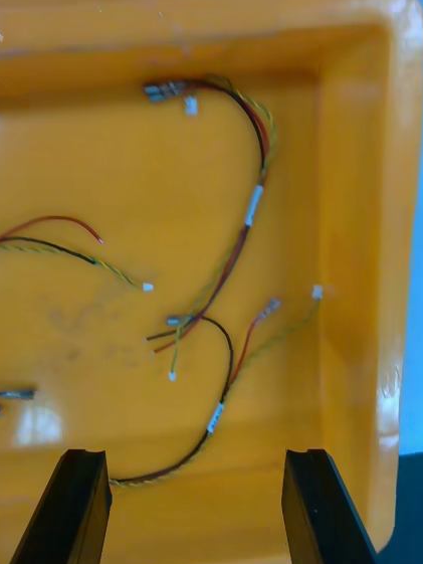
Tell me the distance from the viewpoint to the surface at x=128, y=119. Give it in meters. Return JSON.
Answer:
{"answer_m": 0.213}
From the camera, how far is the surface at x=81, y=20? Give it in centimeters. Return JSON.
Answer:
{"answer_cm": 14.0}
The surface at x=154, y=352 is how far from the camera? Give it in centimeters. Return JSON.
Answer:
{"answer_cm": 26.1}
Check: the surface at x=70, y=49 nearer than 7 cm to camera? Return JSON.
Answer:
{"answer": false}
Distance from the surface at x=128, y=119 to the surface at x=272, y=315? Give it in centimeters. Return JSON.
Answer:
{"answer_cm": 14.9}
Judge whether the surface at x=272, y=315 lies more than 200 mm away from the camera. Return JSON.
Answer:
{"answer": true}
